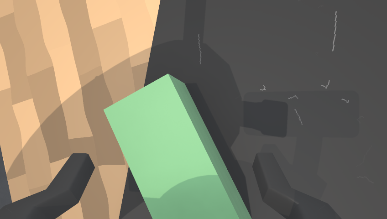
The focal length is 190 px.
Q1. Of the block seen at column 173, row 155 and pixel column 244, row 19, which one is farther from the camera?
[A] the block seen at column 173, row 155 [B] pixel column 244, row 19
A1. [B]

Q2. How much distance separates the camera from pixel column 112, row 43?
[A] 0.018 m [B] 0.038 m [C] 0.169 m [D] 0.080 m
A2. [C]

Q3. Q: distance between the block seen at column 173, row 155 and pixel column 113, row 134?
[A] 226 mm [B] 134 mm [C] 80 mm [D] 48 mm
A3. [C]

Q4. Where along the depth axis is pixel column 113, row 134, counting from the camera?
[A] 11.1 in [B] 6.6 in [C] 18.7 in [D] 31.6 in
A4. [B]

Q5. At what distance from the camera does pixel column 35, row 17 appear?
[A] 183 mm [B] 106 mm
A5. [A]

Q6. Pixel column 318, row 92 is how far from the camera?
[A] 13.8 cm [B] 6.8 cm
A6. [A]

